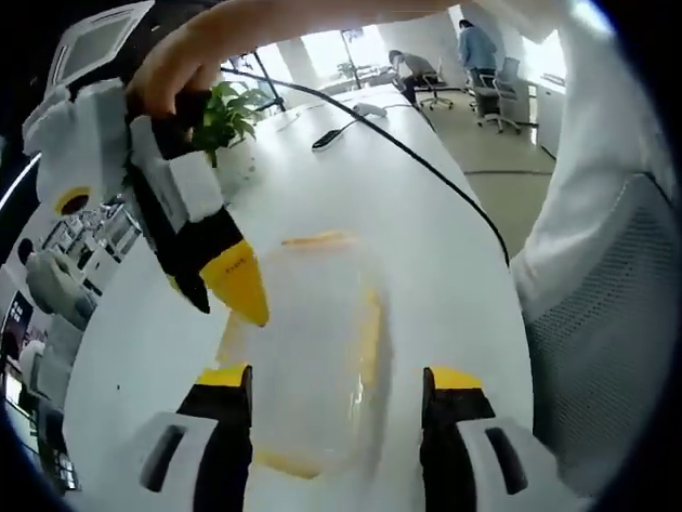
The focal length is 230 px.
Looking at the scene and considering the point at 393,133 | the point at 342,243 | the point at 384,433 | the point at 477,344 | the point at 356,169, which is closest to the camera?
the point at 384,433

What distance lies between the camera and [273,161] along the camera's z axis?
0.626 metres

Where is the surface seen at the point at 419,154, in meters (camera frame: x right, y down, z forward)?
(0.154, -0.201, 0.401)

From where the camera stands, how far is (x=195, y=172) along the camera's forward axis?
0.285 ft

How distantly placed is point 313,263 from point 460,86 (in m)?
5.039

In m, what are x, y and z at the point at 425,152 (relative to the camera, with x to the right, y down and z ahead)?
(0.170, -0.209, 0.403)

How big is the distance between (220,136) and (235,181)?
0.433 feet

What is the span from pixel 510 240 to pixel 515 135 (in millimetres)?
1906

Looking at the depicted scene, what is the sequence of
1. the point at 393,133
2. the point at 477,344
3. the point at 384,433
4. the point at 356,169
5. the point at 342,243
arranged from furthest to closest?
1. the point at 393,133
2. the point at 356,169
3. the point at 342,243
4. the point at 477,344
5. the point at 384,433

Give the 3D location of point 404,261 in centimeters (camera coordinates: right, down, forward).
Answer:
(6.9, 0.6, 24.5)

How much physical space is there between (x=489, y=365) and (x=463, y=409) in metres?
0.118

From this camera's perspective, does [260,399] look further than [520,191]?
No

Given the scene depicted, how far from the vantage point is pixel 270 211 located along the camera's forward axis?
411mm

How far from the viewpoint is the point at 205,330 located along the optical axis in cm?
25.9

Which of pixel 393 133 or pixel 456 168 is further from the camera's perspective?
pixel 393 133

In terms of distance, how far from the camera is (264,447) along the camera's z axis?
0.475 ft

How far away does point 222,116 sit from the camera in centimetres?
43.3

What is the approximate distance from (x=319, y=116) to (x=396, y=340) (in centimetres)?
105.9

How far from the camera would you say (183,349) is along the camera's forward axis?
9.74 inches

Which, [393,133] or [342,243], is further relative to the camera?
[393,133]

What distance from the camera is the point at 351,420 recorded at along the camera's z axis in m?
0.151

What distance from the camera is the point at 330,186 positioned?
404 mm

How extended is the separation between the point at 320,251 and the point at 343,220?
0.204 feet
